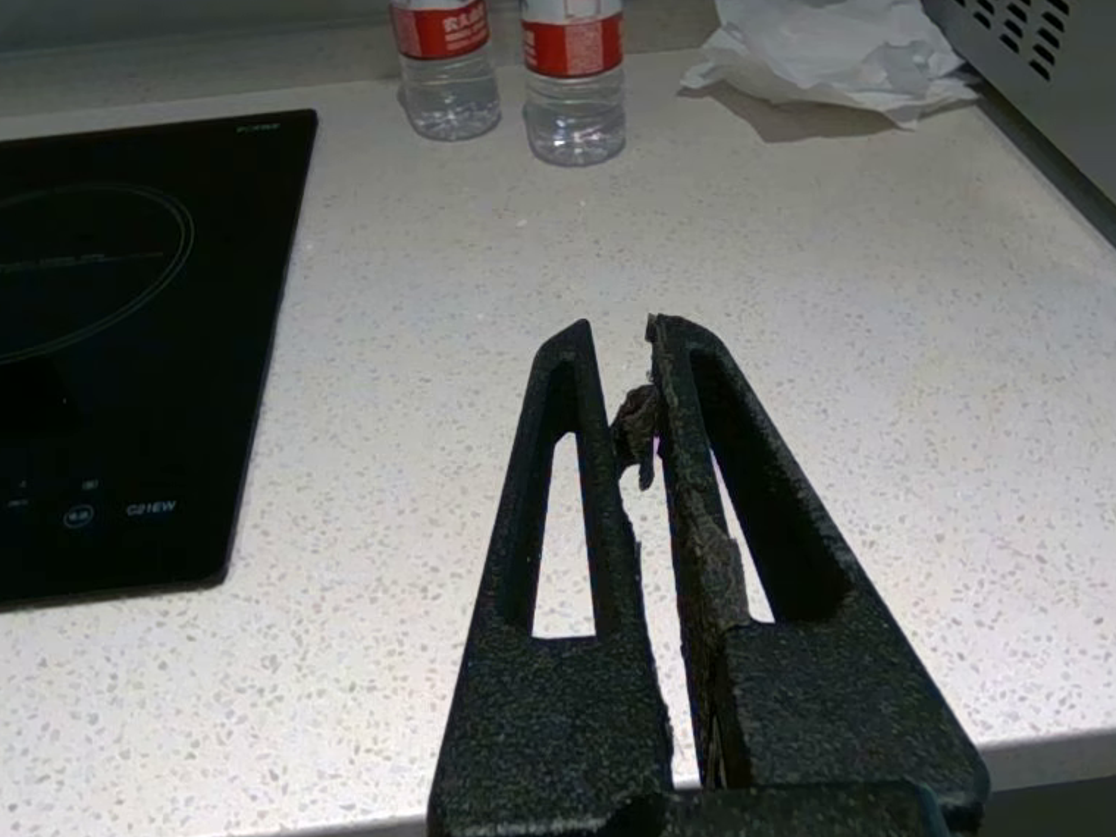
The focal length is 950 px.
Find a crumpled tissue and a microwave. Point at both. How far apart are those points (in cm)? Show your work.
Crumpled tissue: at (828, 41), depth ≈ 66.2 cm
Microwave: at (1104, 6), depth ≈ 49.7 cm
Gap in the image plane ≈ 10.8 cm
Depth gap = 66.2 - 49.7 = 16.5 cm
Total distance = √(gap in the image plane² + depth gap²) = √(10.8² + 16.5²) = 19.7 cm
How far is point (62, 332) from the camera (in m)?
0.506
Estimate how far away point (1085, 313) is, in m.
0.479
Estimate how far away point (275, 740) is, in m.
0.331
